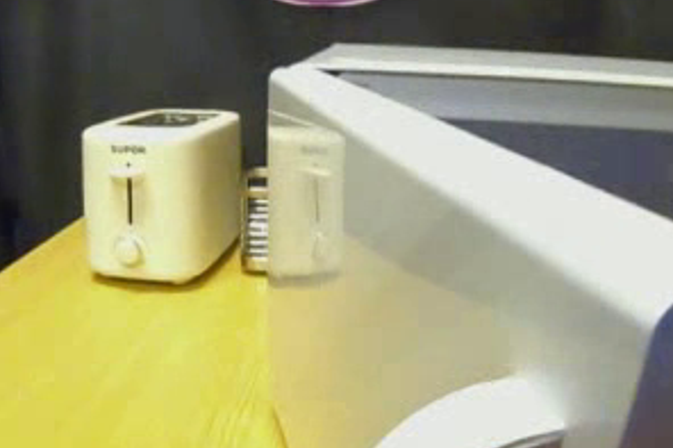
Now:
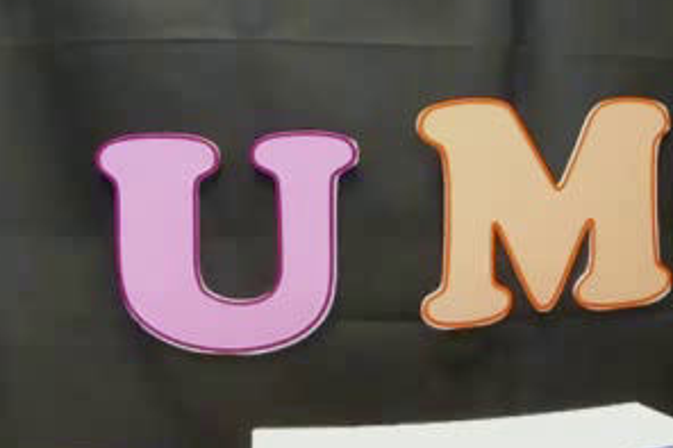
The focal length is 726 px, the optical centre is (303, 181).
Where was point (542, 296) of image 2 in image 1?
out of view
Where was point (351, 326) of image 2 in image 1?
out of view
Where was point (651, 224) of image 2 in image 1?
out of view
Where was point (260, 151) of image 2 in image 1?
out of view
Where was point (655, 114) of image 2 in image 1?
out of view
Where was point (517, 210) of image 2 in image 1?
out of view
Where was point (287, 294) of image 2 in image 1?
out of view
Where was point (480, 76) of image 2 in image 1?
out of view
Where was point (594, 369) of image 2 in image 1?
out of view
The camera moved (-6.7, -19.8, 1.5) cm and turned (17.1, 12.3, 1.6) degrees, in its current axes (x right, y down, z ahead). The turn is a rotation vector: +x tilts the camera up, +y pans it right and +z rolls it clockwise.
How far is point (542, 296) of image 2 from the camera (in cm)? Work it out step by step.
In image 1: out of view, so can't triangulate
Depth by eye: about 83.2 cm
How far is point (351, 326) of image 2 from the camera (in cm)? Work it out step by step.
In image 1: out of view, so can't triangulate
Depth by eye: about 82.2 cm
